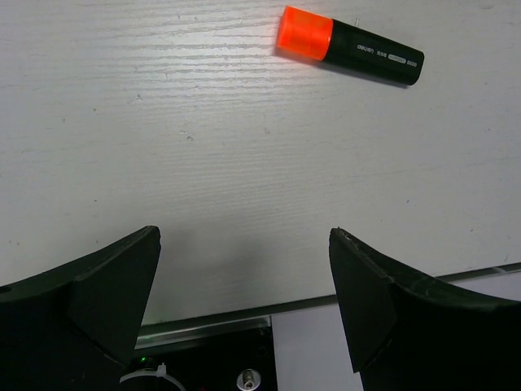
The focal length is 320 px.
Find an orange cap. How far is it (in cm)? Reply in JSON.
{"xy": [304, 32], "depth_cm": 20.2}
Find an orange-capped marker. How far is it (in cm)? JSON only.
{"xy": [326, 40], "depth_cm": 20.5}
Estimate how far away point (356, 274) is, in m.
0.107
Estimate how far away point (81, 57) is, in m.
0.200
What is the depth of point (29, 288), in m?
0.077
